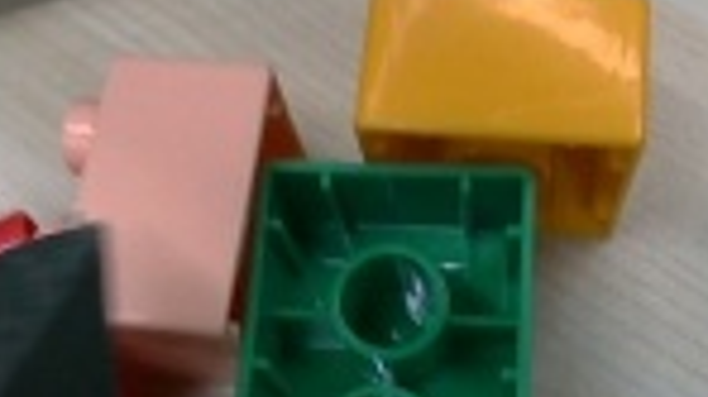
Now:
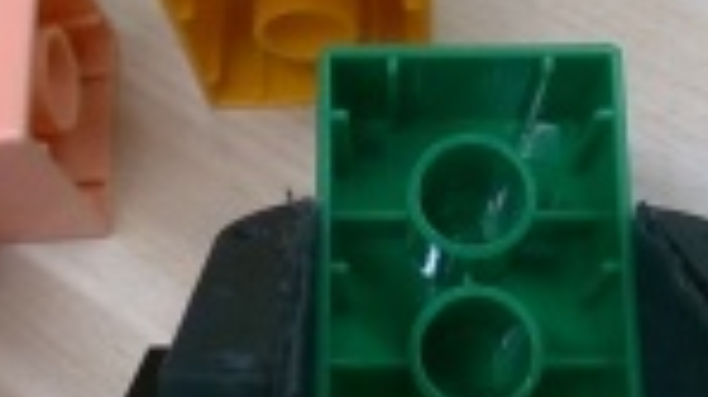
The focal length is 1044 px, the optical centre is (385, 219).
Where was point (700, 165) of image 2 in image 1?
out of view
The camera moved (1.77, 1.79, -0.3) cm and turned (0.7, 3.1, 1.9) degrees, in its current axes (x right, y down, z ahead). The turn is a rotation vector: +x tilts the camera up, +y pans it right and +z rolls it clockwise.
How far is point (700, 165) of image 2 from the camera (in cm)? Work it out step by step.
In image 1: out of view, so can't triangulate
Estimated depth ≈ 14.0 cm
